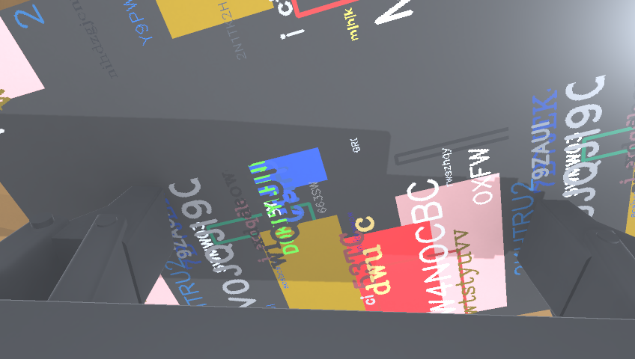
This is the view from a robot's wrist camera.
Question: Give me the depth of the book located at (326,138). Answer in centimetres. Format: JSON
Answer: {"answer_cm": 11}

Question: Which is closer to where the photo was taken from, the spot at pixel (312,30) or the spot at pixel (393,188)? Format: JSON
Answer: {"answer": "spot at pixel (312,30)"}

Question: From where this photo was taken, how far away is the spot at pixel (195,269) in centimetres? Format: JSON
Answer: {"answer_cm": 13}

Question: the depth at the spot at pixel (504,90) in centimetres? Format: JSON
Answer: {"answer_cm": 10}

Question: how far apart the spot at pixel (632,306) and the book located at (326,138)
Answer in centimetres. Format: JSON
Answer: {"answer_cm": 7}

Question: How far from the camera would you say the spot at pixel (632,306) is in centimetres? Format: JSON
Answer: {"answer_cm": 7}

Question: What's the distance from my viewpoint to the spot at pixel (65,77) in centimetres? Format: JSON
Answer: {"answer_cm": 10}

